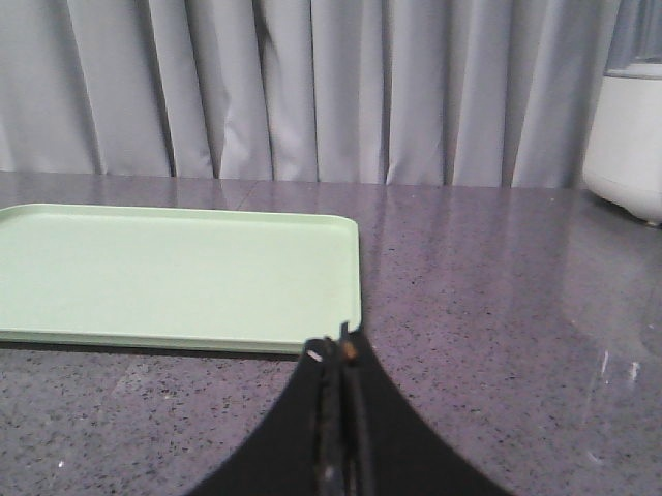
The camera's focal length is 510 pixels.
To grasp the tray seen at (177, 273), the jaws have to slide left.
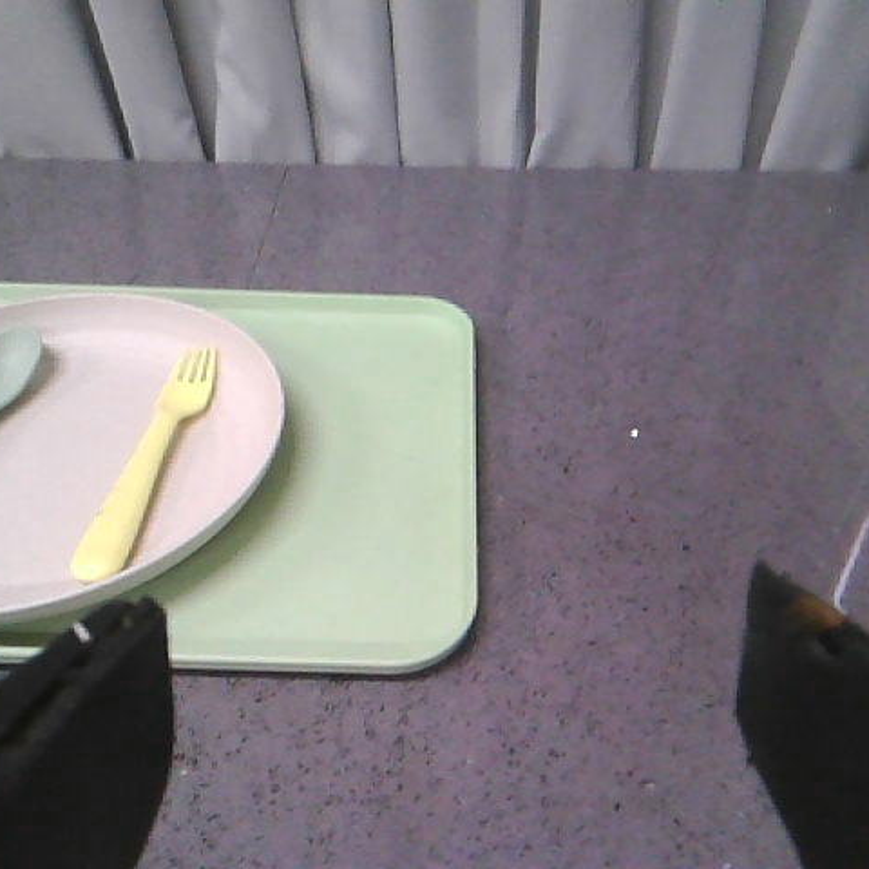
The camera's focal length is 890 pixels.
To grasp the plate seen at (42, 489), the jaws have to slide left.
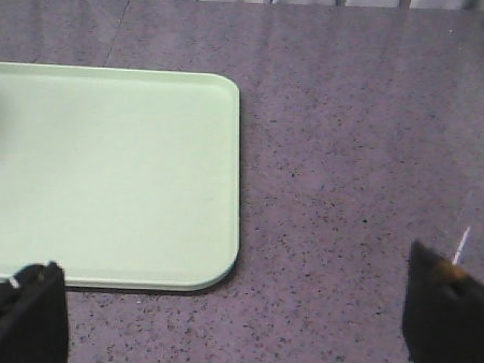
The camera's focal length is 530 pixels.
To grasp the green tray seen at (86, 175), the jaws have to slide left.
